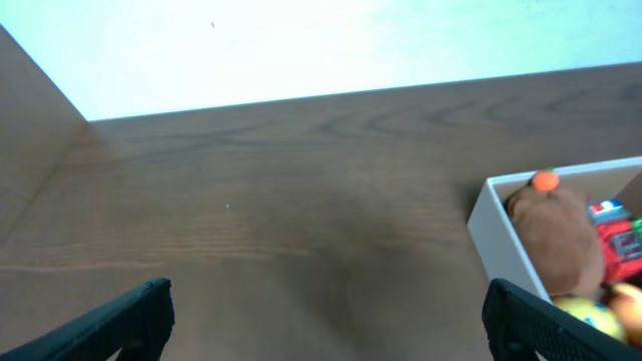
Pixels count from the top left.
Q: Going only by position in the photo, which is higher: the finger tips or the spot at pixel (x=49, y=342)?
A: the finger tips
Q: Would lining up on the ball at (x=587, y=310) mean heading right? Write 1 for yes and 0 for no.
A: 1
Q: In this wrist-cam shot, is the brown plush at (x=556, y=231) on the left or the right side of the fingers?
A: right
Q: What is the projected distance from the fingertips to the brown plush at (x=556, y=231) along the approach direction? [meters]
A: 0.192
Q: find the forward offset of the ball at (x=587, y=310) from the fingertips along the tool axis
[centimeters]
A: 14.4
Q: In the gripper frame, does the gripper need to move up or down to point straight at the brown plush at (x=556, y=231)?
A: down
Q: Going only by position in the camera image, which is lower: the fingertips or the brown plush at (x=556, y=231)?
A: the fingertips
